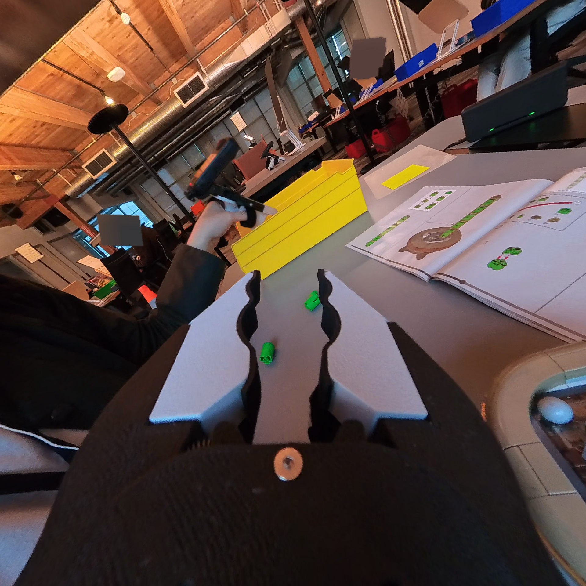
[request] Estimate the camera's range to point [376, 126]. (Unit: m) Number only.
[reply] 3.44
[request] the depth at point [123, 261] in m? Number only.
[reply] 2.32
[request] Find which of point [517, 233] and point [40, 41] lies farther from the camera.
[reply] point [40, 41]
